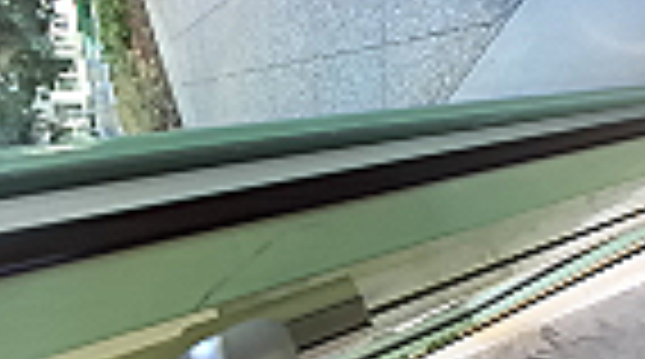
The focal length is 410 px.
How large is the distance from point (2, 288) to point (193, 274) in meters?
0.055

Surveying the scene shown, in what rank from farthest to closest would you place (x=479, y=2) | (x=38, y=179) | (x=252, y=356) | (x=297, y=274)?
(x=479, y=2) → (x=297, y=274) → (x=38, y=179) → (x=252, y=356)

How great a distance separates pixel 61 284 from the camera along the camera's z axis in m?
0.129

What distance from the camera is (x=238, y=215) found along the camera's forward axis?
151 millimetres

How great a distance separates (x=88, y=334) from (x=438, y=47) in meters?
1.239

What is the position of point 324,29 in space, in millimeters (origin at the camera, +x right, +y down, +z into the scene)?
(9, -586, 1602)

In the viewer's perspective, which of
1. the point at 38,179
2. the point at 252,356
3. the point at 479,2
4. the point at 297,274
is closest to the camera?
the point at 252,356

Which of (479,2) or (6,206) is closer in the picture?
(6,206)

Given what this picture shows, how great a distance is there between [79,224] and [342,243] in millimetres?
97

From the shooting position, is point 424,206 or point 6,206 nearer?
point 6,206

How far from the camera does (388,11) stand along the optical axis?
134.1 cm

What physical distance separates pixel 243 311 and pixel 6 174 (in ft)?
0.320

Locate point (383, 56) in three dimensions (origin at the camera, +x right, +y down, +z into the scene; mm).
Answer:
(211, -422, 1407)

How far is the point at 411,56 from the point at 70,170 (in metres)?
1.285

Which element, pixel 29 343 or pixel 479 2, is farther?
pixel 479 2

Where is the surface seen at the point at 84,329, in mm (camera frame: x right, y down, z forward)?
(-80, 50, 138)

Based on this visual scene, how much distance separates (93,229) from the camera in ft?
0.440

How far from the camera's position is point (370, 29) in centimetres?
142.5

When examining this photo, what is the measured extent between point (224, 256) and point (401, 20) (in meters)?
1.300

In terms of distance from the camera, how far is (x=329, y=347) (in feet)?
0.629

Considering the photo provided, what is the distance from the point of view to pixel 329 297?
0.622 ft

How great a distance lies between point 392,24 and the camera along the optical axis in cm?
134.1

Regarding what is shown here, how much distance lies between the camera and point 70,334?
0.136 metres
